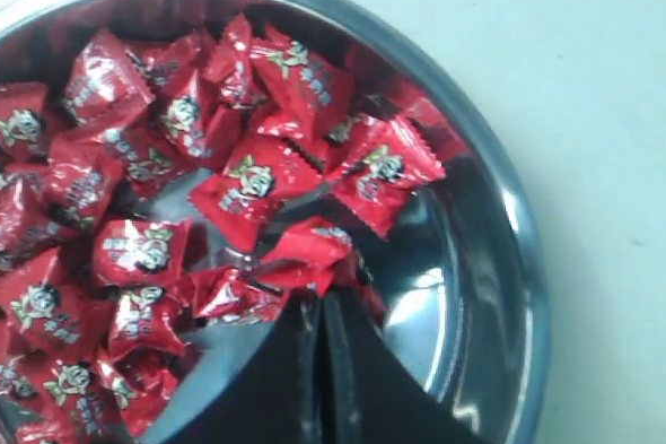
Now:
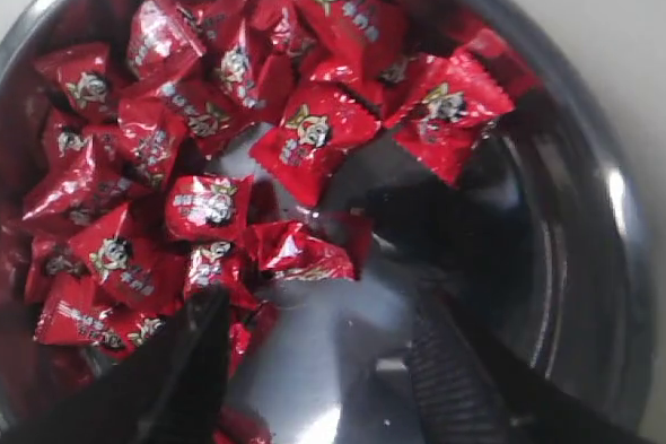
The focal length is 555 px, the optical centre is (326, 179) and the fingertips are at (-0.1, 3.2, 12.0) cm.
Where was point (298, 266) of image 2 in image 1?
[233, 313]
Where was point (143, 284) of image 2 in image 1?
[69, 332]
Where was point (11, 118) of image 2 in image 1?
out of view
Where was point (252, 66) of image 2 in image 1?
[201, 116]
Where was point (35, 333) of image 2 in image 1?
out of view
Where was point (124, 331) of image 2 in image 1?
[39, 380]
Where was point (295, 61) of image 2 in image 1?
[244, 114]
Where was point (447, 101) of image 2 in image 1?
[387, 162]
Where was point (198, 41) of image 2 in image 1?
[146, 87]
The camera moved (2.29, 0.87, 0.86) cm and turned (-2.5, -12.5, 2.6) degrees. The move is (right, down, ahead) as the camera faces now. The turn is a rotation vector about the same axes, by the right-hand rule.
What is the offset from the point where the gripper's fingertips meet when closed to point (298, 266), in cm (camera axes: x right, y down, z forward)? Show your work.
Same point in image 1: (233, 313)
Lens distortion: small
Without the rotation = (233, 313) rotated by (2.5, 12.5, -2.6) degrees = (361, 287)
Parallax in x = 361 − 298 = 63 px
Pixels from centre = 361 − 326 = 35 px
Depth = (focal length × move right − pixels from centre × move ahead) ÷ parallax = (555 × 2.29 − 35 × 0.86) ÷ 63 = (1270.95 − 30.1) ÷ 63 = 1240.85 ÷ 63 = 19.7 cm
Right of the camera = (x − centre x) × depth ÷ focal length = (298 − 326) × 19.7 ÷ 555 = -1.0 cm
Down from the camera = (y − centre y) × depth ÷ focal length = (266 − 179) × 19.7 ÷ 555 = 3.1 cm
Offset = (right, down, depth) − fingertips = (-1.0, 3.1, 19.7) − (-0.1, 3.2, 12.0) = (-0.9, -0.1, 7.7) cm
If I closed now, would that point be between the fingertips? no
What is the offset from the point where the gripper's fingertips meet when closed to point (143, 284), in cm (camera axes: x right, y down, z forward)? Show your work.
Same point in image 1: (69, 332)
Lens distortion: small
Without the rotation = (69, 332) rotated by (2.5, 12.5, -2.6) degrees = (212, 304)
Parallax in x = 212 − 143 = 69 px
Pixels from centre = 212 − 326 = -114 px
Depth = (focal length × move right − pixels from centre × move ahead) ÷ parallax = (555 × 2.29 − (-114) × 0.86) ÷ 69 = (1270.95 − (-98.04)) ÷ 69 = 1368.99 ÷ 69 = 19.8 cm
Right of the camera = (x − centre x) × depth ÷ focal length = (143 − 326) × 19.8 ÷ 555 = -6.5 cm
Down from the camera = (y − centre y) × depth ÷ focal length = (284 − 179) × 19.8 ÷ 555 = 3.7 cm
Offset = (right, down, depth) − fingertips = (-6.5, 3.7, 19.8) − (-0.1, 3.2, 12.0) = (-6.4, 0.5, 7.8) cm
If I closed now, would that point be between the fingertips? no
